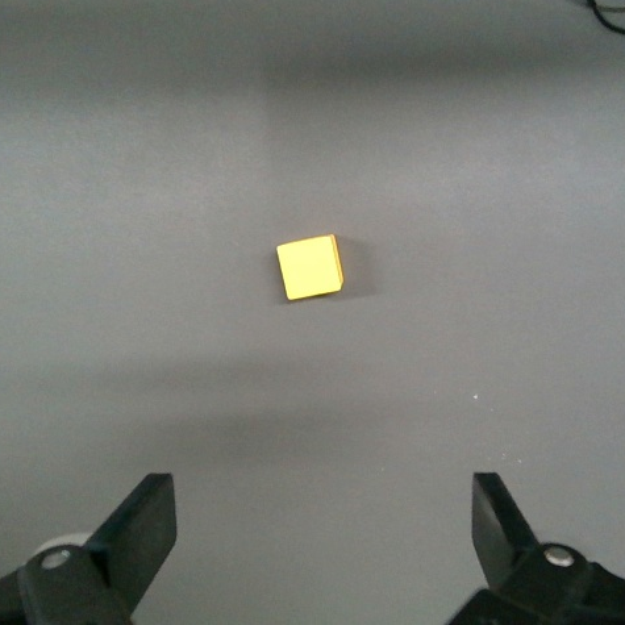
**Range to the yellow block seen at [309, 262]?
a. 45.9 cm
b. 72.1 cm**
a. 45.9 cm

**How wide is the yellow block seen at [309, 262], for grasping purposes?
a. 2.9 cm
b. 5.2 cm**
b. 5.2 cm

